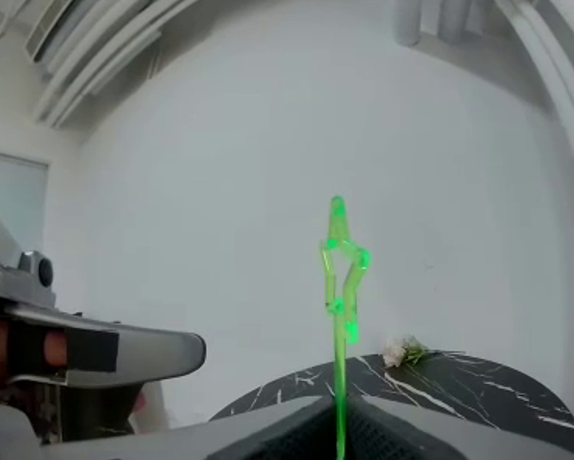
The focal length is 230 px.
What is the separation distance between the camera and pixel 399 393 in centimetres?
45.0

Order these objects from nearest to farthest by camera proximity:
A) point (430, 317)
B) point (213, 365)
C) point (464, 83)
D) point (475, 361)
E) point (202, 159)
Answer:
point (475, 361) → point (430, 317) → point (464, 83) → point (213, 365) → point (202, 159)

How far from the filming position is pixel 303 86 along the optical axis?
3.591 feet

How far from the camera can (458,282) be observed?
0.693m

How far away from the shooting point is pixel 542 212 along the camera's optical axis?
0.592m

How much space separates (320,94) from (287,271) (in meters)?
0.817

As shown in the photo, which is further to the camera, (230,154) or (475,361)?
(230,154)

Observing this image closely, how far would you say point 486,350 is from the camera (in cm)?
59.8

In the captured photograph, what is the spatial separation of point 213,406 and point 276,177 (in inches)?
47.40

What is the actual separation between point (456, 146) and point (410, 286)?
23.24 inches

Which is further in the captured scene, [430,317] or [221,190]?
[221,190]

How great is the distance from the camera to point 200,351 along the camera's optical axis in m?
0.133

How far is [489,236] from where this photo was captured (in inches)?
26.43

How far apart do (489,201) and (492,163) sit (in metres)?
0.159

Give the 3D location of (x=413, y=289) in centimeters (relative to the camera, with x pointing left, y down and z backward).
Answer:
(-46.1, 21.0, -75.8)

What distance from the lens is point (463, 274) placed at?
0.691 m

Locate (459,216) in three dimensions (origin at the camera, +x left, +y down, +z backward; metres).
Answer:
(-0.629, -0.074, -0.730)
